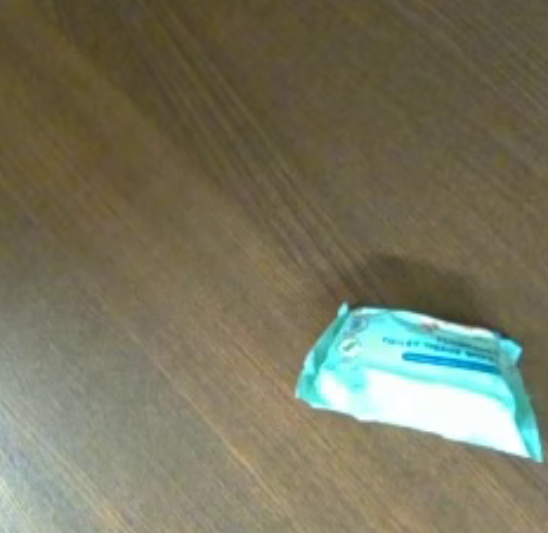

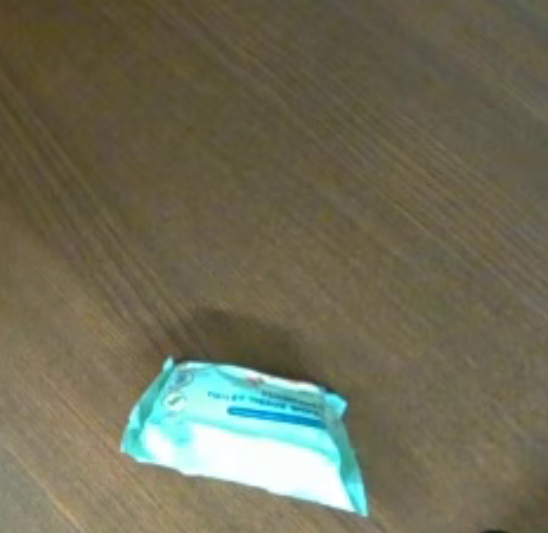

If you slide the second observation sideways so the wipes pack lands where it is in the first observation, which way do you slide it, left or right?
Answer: right
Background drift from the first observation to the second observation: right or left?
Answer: left
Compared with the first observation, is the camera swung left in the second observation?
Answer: no
